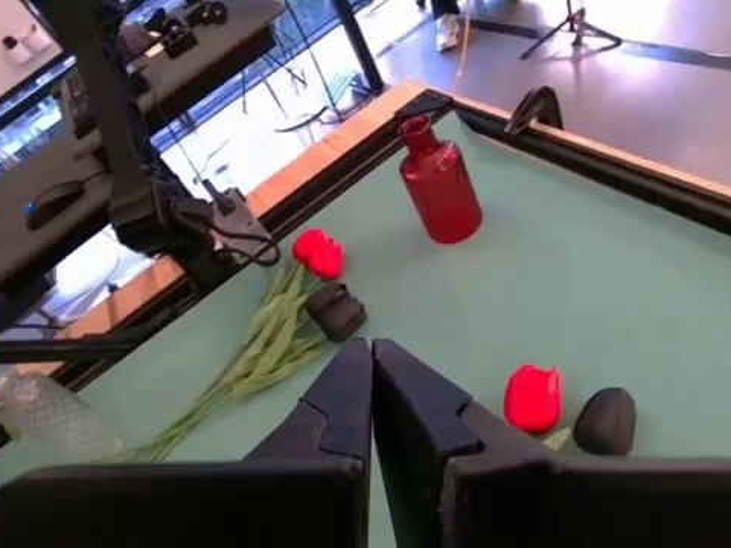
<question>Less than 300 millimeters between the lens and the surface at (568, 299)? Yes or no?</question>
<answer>no</answer>
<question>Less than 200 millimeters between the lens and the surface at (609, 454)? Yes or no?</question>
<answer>no</answer>
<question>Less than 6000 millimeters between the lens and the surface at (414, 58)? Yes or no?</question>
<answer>yes</answer>
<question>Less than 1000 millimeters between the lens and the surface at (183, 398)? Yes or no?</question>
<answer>yes</answer>
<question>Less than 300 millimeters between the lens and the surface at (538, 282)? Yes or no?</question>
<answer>no</answer>
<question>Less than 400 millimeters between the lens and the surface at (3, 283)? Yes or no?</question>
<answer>no</answer>
